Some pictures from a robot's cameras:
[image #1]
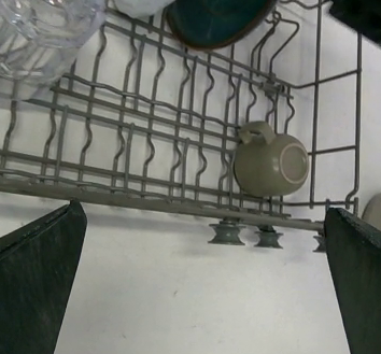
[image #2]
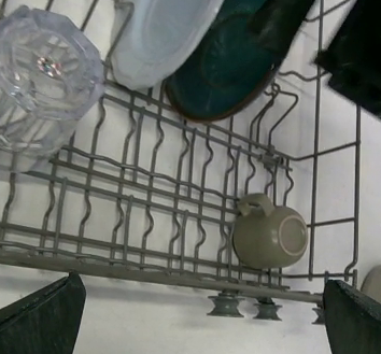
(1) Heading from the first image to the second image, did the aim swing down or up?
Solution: Up
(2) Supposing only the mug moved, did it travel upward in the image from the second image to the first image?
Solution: Yes
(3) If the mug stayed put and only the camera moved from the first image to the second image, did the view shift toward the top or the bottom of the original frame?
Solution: The top
